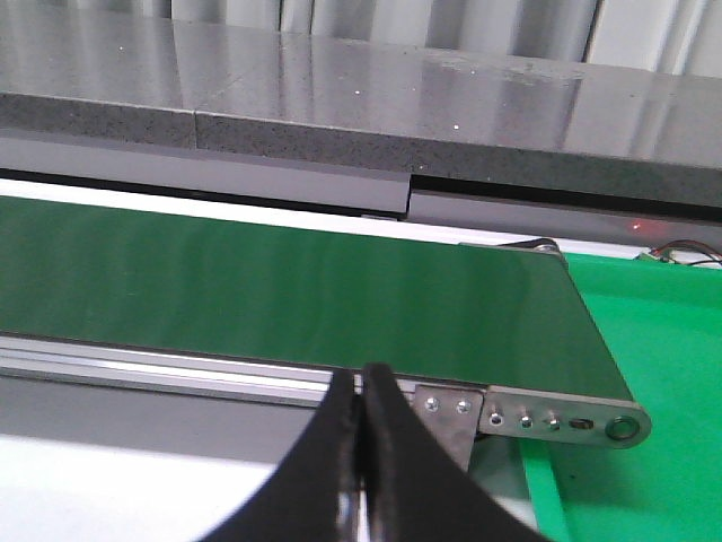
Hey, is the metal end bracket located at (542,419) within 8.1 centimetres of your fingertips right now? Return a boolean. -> false
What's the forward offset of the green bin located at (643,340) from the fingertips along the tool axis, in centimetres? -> 29.3
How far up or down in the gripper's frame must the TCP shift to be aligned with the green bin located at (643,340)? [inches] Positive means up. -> -5.7
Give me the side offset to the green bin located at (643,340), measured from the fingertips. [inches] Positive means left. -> -8.7
